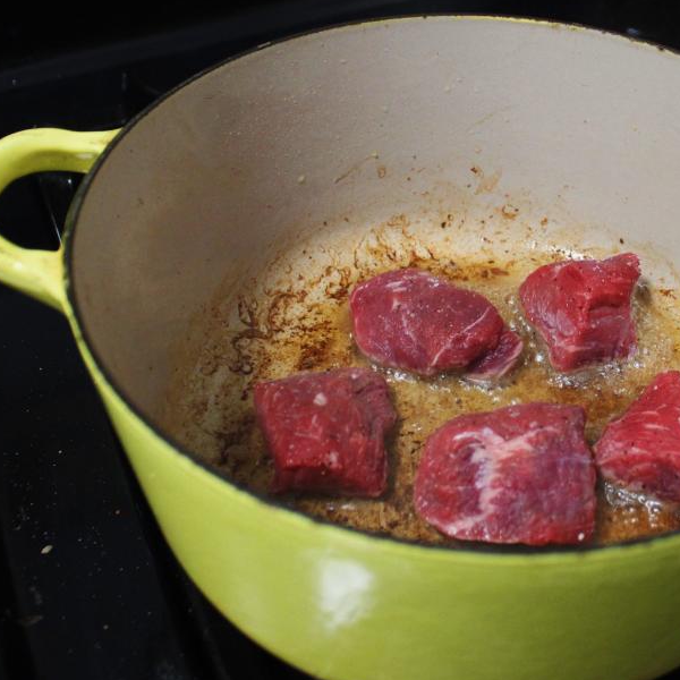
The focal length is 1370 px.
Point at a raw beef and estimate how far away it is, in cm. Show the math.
Pixel: (509, 477)
Edges: (414, 484), (593, 473)
Size in pixels = sqrt((593 - 414)^2 + (484 - 473)^2) = 179 px
Real size ≈ 5.8 cm
Distance = focal length * real size / size in pixels = 1370 * 5.8 / 179 = 44.4 cm
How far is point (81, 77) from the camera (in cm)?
60.8
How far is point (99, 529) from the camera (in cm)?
44.4
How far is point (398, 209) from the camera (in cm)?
56.4
